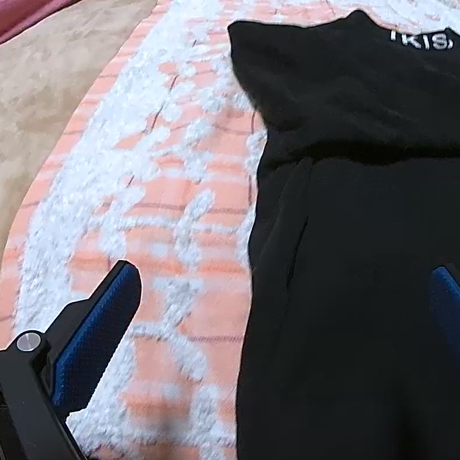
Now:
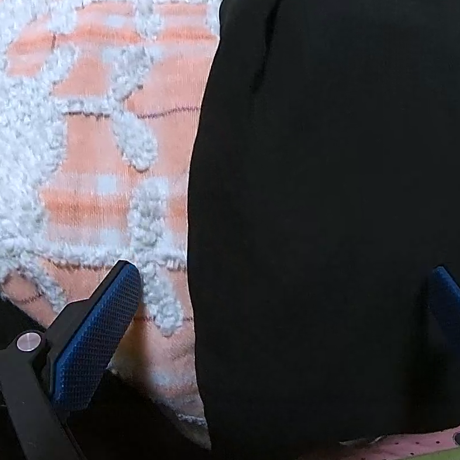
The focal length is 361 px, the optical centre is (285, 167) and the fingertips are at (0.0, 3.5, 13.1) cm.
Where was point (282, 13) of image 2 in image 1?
[300, 256]
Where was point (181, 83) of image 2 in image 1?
[222, 315]
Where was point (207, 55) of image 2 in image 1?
[240, 291]
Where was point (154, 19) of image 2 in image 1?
[192, 249]
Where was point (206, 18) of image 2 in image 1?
[236, 251]
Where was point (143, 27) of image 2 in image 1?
[184, 257]
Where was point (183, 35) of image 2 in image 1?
[219, 268]
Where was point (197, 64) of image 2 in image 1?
[233, 298]
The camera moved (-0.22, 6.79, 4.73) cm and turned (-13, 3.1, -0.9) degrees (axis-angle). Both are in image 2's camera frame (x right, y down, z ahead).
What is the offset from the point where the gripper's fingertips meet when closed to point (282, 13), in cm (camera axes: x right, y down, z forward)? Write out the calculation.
Match in image 1: (300, 256)
Lens distortion: too large to triangulate
Depth by eye ~ 13.8 cm
Right of the camera ~ -0.1 cm
Down from the camera ~ -6.3 cm
From the fingertips = (right, down, depth) - fingertips = (-0.1, -6.3, 13.8) - (0.0, 3.5, 13.1) = (-0.1, -9.8, 0.7) cm
If I closed now, would that point be between the fingertips? no
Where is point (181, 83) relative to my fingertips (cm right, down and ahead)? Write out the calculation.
Match in image 1: (222, 315)
Lens distortion: too large to triangulate
Depth by eye ~ 13.6 cm
Right of the camera ~ -4.1 cm
Down from the camera ~ -3.3 cm
From the fingertips = (right, down, depth) - fingertips = (-4.1, -3.3, 13.6) - (0.0, 3.5, 13.1) = (-4.1, -6.8, 0.5) cm
If I closed now, would that point be between the fingertips? no
